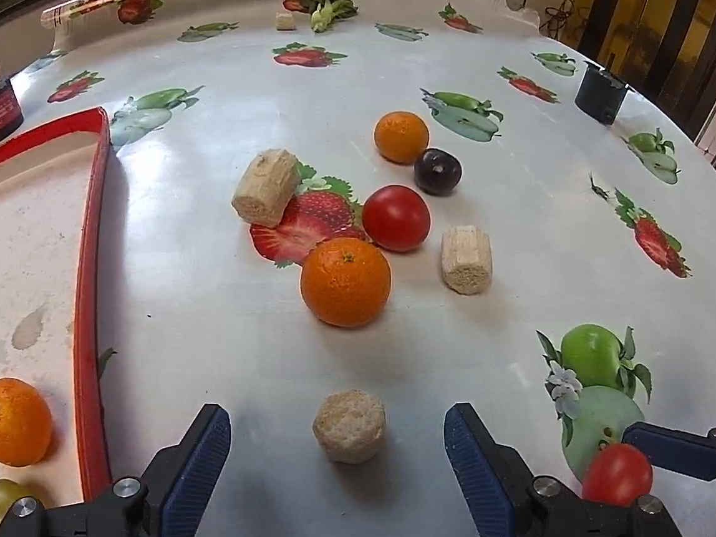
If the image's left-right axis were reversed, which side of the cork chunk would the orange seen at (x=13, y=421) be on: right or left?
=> right
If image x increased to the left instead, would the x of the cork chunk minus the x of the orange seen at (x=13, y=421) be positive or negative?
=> negative
